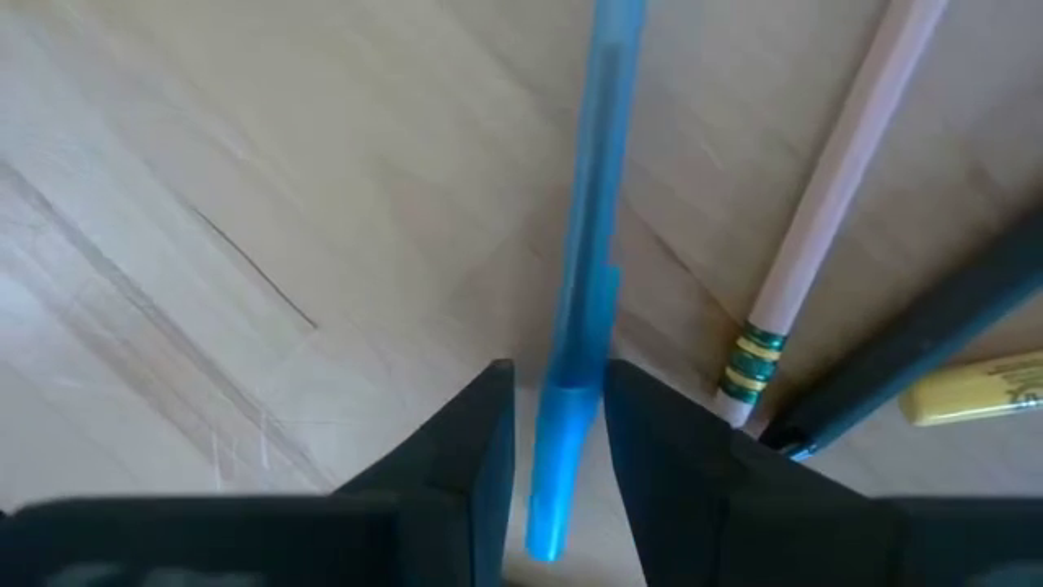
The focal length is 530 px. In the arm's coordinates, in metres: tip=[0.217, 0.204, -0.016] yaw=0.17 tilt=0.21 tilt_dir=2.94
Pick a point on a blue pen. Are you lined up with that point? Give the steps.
Blue pen: pixel (579, 295)
Spot straight below the gripper: (571, 381)
Gap right in the image ≈ 0.001 m
Gap up in the image ≈ 0.020 m
Image right, in the arm's axes = (cos(yaw), sin(yaw)) = (cos(0.17), sin(0.17)) = (0.986, 0.169)
Image up, in the arm's axes = (-sin(yaw), cos(yaw)) = (-0.169, 0.986)
Move = gap right × image right + gap up × image up = 0.001 × (0.986, 0.169) + 0.020 × (-0.169, 0.986) = (-0.002, 0.020) m
New position = tip + move = (0.217, 0.204) + (-0.002, 0.020) = (0.215, 0.224) m
Length of the move = √((-0.002)² + 0.020²) = 0.02010 m
Lined up (within 0.02 m)? 0.02010 ≥ 0.02, so no
